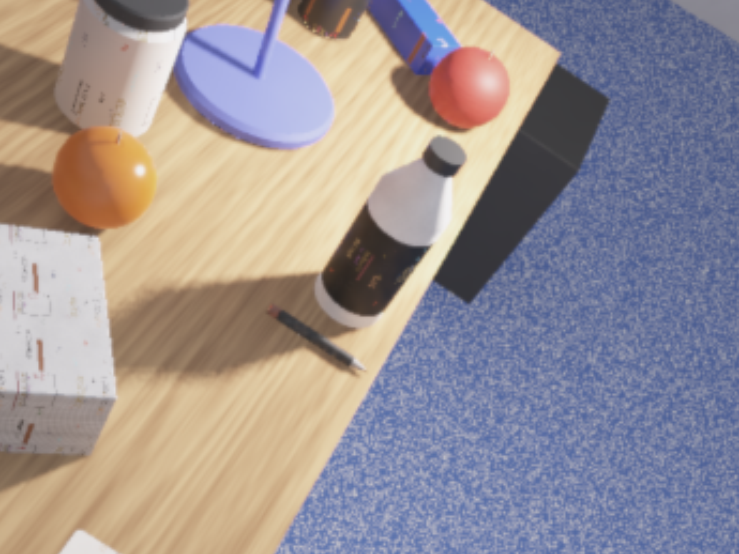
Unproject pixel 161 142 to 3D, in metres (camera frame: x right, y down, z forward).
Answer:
(-0.179, -0.115, 0.865)

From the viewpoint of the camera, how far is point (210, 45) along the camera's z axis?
95.9 cm

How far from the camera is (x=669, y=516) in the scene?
2.167m

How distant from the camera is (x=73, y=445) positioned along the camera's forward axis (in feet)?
2.024

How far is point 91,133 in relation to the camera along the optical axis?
0.731 meters

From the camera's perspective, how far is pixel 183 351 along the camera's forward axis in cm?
72.3

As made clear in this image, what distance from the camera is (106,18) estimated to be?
0.761m

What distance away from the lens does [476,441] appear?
2.054 m

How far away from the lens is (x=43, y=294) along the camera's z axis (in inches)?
24.22

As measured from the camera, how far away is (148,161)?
2.444ft

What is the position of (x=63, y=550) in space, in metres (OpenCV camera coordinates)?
(-0.184, 0.164, 0.578)
